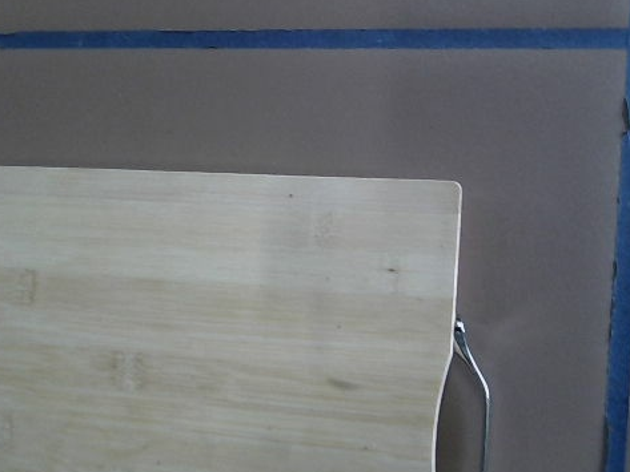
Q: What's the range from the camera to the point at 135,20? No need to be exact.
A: About 14 inches from the camera.
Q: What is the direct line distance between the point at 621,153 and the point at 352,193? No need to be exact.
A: approx 5 inches
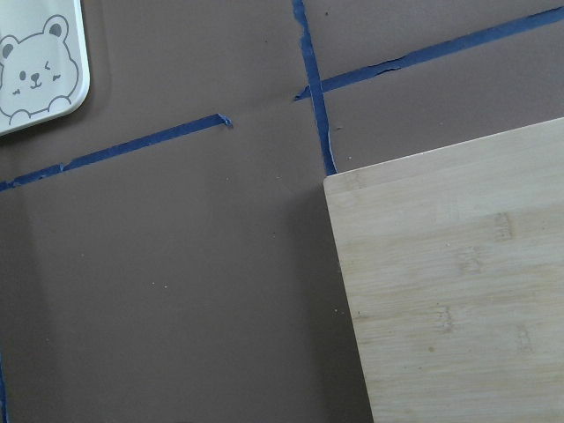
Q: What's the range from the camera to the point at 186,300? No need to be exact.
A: About 15 inches from the camera.
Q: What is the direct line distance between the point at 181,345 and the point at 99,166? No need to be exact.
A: approx 8 inches
